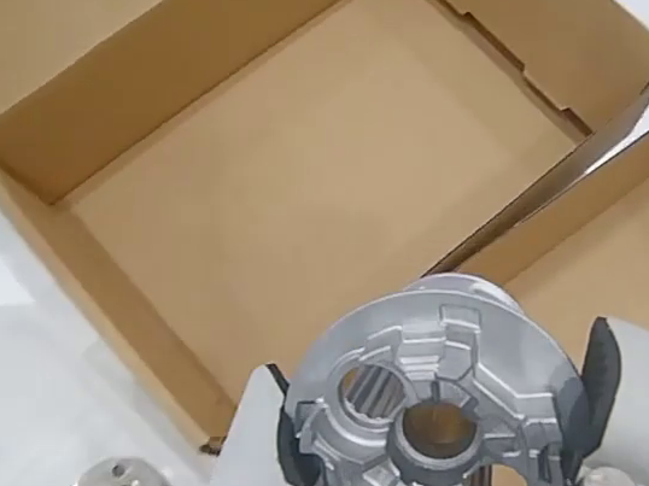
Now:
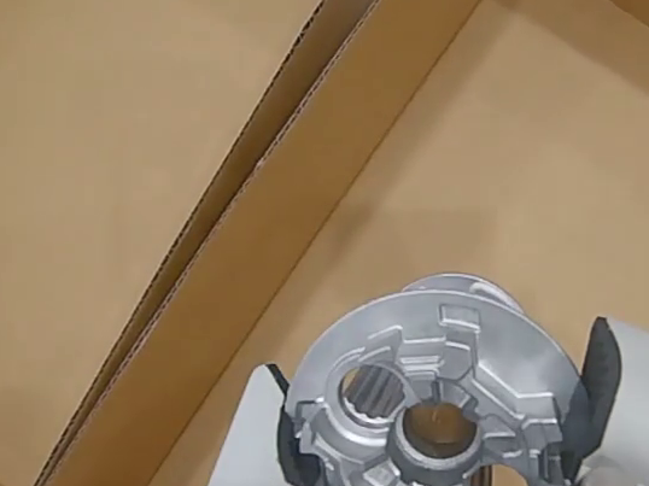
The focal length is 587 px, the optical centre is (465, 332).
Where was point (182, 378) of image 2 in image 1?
hidden
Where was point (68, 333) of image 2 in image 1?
[304, 293]
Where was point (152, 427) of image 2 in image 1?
hidden
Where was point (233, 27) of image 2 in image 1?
[485, 131]
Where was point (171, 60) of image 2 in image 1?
[437, 138]
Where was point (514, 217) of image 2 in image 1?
[638, 316]
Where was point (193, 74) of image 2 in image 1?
[449, 152]
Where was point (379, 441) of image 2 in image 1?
moved
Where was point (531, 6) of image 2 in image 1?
out of view
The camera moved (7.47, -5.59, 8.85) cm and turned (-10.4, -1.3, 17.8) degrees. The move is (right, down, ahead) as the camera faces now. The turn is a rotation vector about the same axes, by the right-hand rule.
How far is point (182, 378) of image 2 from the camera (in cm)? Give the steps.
In image 1: hidden, so can't triangulate
Estimated depth ≈ 22.5 cm
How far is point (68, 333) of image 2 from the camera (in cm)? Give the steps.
In image 1: (304, 293)
Lens distortion: small
Corrected for the turn = (304, 293) rotated by (10.4, 1.3, -17.8) degrees = (294, 236)
Shift in x = 294 − 68 = 226 px
Pixels from centre = 294 − 465 = -171 px
Depth = (focal length × move right − pixels from centre × move ahead) / shift = (587 × 7.47 − (-171) × 8.85) / 226 = (4384.89 − (-1513.35)) / 226 = 5898.24 / 226 = 26.1 cm
